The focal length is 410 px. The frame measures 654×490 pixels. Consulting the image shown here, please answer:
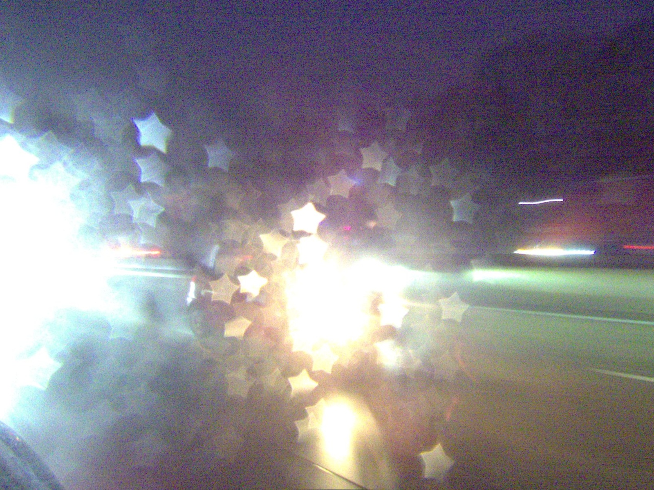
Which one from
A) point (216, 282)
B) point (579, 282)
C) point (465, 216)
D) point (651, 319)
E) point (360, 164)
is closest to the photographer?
point (216, 282)

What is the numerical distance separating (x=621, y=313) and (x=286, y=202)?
2523 inches

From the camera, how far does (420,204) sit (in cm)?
4633

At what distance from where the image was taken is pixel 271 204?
76225mm

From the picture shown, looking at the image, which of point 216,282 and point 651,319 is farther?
point 651,319

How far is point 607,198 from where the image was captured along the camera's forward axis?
19.0m

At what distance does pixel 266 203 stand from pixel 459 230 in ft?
135

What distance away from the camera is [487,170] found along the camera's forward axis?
48841 mm

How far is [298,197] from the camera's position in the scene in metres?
67.6

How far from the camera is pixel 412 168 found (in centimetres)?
5873

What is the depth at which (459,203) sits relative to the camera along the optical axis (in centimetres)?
4404

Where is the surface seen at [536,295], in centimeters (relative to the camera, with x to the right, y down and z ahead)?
(520, 121, 994)

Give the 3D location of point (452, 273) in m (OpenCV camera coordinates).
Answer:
(3.61, 0.79, 11.63)

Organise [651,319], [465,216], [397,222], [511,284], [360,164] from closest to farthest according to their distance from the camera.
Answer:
[651,319]
[511,284]
[465,216]
[397,222]
[360,164]

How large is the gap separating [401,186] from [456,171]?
353 inches

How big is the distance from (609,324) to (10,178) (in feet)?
29.5

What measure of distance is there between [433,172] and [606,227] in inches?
1662

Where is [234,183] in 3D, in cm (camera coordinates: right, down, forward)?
(-1771, -1143, 7845)

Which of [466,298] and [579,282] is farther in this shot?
[466,298]

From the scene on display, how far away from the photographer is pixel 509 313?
33.7 ft

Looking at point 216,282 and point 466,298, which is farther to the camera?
point 466,298

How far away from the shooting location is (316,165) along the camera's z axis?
65302 mm

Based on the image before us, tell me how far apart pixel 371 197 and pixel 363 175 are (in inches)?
265
